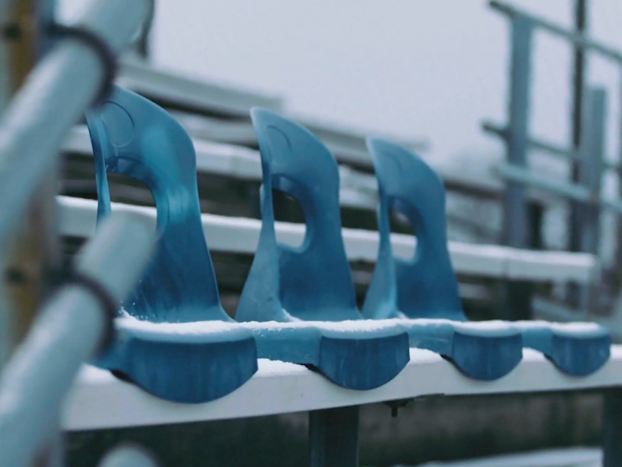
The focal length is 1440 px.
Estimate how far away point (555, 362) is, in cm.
214.7
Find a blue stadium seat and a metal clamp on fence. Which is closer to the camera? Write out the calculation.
Blue stadium seat: pixel (172, 265), depth ≈ 200.9 cm
Metal clamp on fence: pixel (97, 49), depth ≈ 111.2 cm
Comparison: 111.2 < 200.9
Answer: metal clamp on fence
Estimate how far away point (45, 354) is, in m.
1.078
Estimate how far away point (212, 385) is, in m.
1.591
